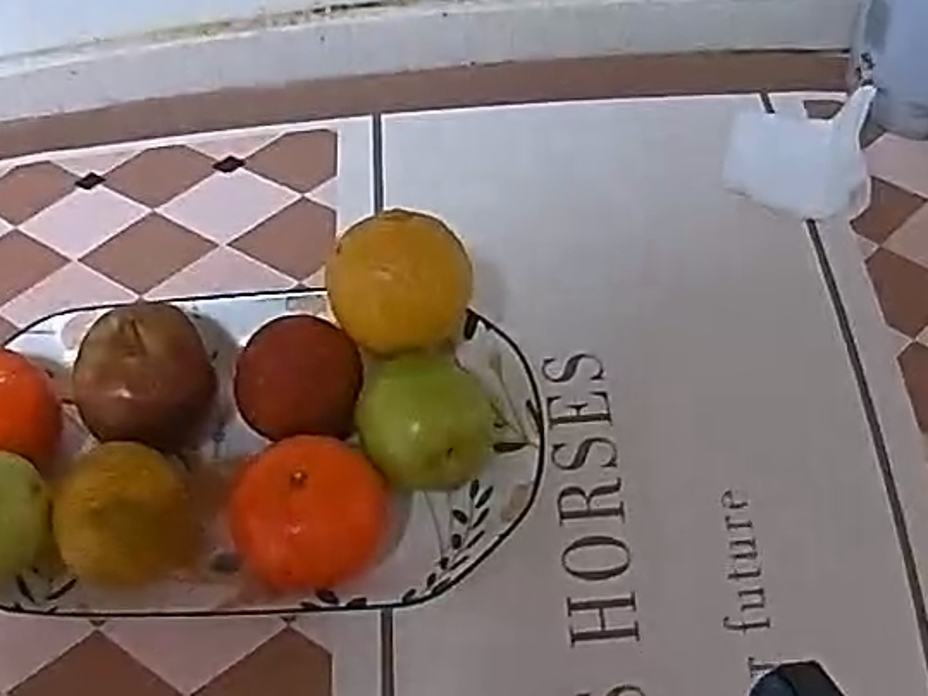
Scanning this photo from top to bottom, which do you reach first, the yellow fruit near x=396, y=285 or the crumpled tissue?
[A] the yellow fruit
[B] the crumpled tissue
[B]
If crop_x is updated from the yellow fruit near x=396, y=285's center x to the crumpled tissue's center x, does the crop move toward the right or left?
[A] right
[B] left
[A]
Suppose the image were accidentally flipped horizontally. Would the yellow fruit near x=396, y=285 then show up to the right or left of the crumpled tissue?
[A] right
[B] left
[A]
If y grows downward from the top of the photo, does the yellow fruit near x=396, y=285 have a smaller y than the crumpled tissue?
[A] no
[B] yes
[A]
